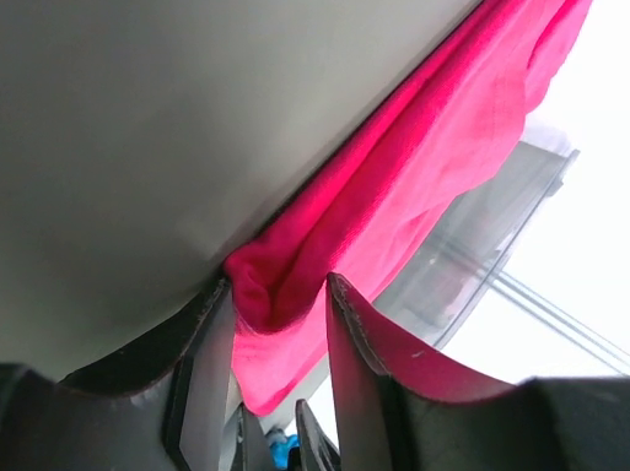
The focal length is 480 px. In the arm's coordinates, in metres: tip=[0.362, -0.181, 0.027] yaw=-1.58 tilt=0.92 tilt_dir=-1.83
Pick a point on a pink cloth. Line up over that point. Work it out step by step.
Pink cloth: at (372, 178)
Where the gripper would land: (277, 283)
Gap right in the image ≈ 0.046 m
Gap up in the image ≈ 0.008 m
Image right, in the arm's axes = (cos(yaw), sin(yaw)) = (cos(-1.58), sin(-1.58)) = (-0.009, -1.000)
Image up, in the arm's axes = (-sin(yaw), cos(yaw)) = (1.000, -0.009)
Move = gap right · image right + gap up · image up = 0.046 · (-0.009, -1.000) + 0.008 · (1.000, -0.009) = (0.008, -0.046) m
New position = tip + move = (0.362, -0.181) + (0.008, -0.046) = (0.370, -0.227) m
Length of the move = √(0.008² + (-0.046)²) = 0.047 m
Already lined up (within 0.02 m)? 0.047 ≥ 0.02, so no
